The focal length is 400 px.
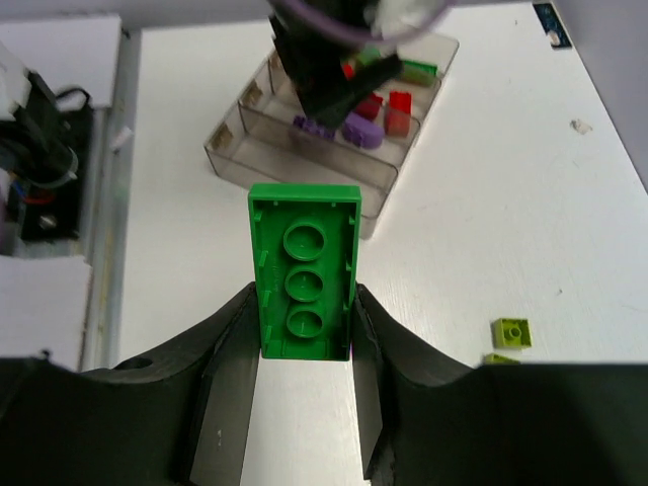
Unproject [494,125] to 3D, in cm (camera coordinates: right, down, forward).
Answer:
(25.0, -18.2, 57.8)

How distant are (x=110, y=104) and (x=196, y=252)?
0.915ft

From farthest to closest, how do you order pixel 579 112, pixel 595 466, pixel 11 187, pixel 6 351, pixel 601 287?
1. pixel 579 112
2. pixel 11 187
3. pixel 601 287
4. pixel 6 351
5. pixel 595 466

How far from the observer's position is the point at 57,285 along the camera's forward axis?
0.473 metres

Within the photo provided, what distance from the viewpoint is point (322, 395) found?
0.435 metres

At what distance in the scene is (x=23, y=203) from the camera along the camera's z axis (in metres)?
0.503

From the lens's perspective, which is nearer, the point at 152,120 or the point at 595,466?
the point at 595,466

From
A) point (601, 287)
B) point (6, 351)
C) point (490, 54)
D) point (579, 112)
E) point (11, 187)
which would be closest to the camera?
point (6, 351)

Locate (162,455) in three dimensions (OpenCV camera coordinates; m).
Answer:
(-0.025, 0.032, 0.062)

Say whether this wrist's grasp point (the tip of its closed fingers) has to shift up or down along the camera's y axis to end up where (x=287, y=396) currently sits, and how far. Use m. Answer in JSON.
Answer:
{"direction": "down", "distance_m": 0.145}

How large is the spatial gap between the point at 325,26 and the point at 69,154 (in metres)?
0.379

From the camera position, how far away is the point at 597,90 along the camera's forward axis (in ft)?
1.986

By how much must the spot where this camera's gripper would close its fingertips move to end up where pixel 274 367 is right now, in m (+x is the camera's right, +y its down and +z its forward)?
(-0.049, 0.116, 0.296)

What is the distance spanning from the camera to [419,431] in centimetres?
5.5

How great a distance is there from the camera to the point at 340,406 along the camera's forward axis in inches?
16.97

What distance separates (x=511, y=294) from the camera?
48.1cm

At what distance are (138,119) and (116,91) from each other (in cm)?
7.7

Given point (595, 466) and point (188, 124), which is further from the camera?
point (188, 124)

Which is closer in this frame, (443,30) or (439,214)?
(439,214)

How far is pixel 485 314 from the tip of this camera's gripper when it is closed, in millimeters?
383

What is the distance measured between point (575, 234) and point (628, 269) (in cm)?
7.4

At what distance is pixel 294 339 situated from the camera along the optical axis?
0.453ft

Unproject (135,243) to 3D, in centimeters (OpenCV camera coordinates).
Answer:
(-24.0, -0.7, 50.0)

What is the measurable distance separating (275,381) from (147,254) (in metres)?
0.225

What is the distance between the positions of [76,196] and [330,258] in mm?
506

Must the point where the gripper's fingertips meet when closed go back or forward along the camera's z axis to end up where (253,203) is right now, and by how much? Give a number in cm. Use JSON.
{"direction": "back", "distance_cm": 3.8}

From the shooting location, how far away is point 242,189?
1.745 ft
